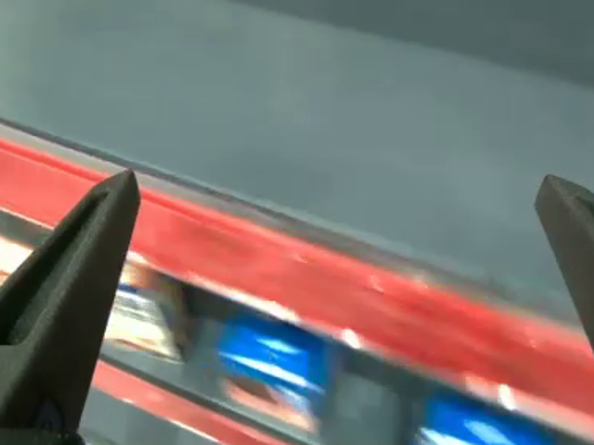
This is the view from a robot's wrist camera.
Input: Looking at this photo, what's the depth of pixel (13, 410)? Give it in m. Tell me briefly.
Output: The estimated depth of pixel (13, 410) from the camera is 0.068 m.
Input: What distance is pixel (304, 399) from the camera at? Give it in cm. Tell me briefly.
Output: From the viewpoint of this photo, pixel (304, 399) is 44.8 cm away.
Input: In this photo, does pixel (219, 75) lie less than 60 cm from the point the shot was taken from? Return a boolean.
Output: true
